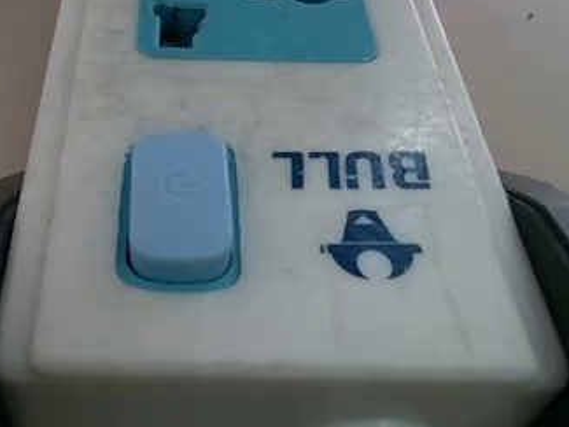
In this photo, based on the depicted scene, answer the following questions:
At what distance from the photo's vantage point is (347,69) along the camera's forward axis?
0.302 ft

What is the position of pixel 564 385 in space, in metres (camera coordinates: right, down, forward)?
(0.026, 0.016, 0.073)

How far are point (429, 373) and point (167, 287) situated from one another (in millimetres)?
26

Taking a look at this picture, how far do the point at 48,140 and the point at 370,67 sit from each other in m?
0.043

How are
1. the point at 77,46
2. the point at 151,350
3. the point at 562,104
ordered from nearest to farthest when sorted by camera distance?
the point at 151,350 → the point at 77,46 → the point at 562,104

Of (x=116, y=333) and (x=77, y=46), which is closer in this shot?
(x=116, y=333)

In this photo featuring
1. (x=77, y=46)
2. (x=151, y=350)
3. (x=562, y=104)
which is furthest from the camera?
(x=562, y=104)

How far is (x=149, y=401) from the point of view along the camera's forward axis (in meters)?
0.069

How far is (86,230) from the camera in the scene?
72 millimetres

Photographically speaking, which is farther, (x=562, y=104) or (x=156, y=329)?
(x=562, y=104)

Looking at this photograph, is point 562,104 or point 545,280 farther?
point 562,104

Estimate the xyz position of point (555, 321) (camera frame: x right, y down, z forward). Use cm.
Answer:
(2.7, 1.1, 7.6)

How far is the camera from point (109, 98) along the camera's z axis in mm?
84

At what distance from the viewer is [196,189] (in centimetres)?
7.4

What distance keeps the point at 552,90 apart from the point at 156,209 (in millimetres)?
100

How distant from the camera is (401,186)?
81mm

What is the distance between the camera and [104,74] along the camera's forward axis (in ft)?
0.283

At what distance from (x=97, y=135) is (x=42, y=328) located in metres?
0.025

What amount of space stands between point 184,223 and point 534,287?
0.122 ft

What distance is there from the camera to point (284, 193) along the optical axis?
7.9cm

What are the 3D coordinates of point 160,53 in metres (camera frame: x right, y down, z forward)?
(-0.016, -0.021, 0.089)

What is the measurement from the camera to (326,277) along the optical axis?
7.3 centimetres
